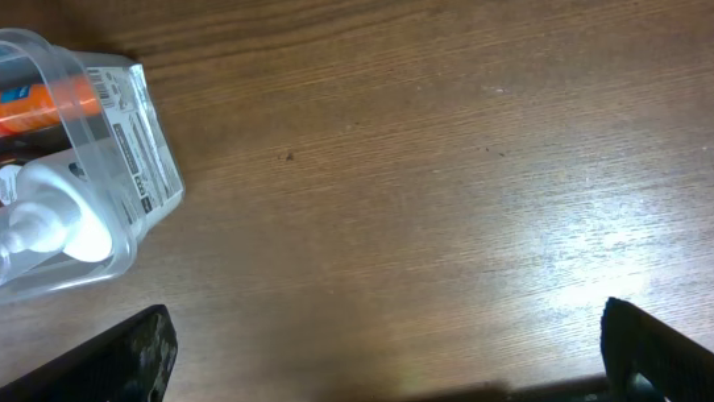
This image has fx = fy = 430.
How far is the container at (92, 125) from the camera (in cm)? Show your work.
Actual span ≈ 12.8 cm
Edges: (69, 50), (69, 286)
Span in pixels = 286 - 50 = 236 px
Distance = focal length · actual span / span in pixels = 430 · 12.8 / 236 = 23.3 cm
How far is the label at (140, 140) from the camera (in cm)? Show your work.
Actual span ≈ 9.0 cm
Edges: (110, 67), (165, 201)
Span in pixels = √((165 - 110)² + (201 - 67)²) = 145 px
Distance = focal length · actual span / span in pixels = 430 · 9.0 / 145 = 26.7 cm
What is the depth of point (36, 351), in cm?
36.3
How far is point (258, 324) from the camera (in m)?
0.350
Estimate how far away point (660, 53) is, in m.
0.286
